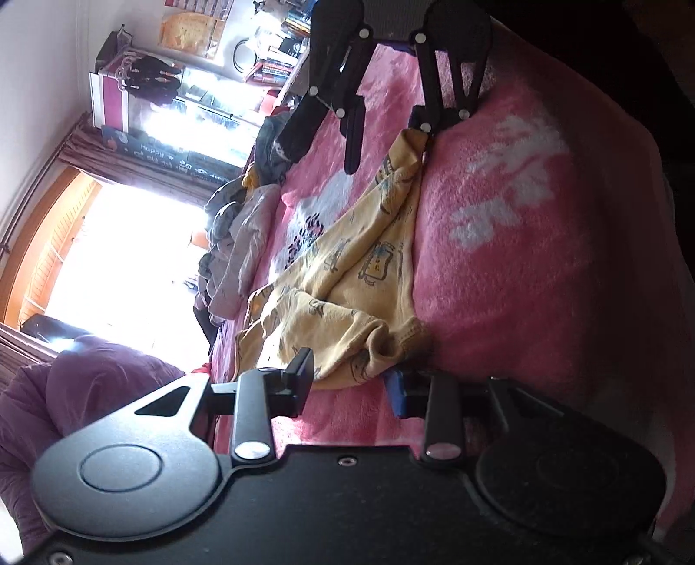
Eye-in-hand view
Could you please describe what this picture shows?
Two black grippers are holding a yellow printed piece of clothing over a pink blanket, with a pile of clothes and a bright window in the background.
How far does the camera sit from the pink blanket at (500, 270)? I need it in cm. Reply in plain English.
Roughly 11.7 centimetres.
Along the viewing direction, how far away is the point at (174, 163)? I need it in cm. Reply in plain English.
Approximately 214.4 centimetres.
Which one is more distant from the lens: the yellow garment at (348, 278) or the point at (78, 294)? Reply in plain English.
The point at (78, 294) sits farther back.
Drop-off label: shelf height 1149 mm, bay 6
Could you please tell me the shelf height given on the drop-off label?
1149 mm
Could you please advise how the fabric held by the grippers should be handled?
Gently, without overstretching it
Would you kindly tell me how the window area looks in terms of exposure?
Very bright and overexposed
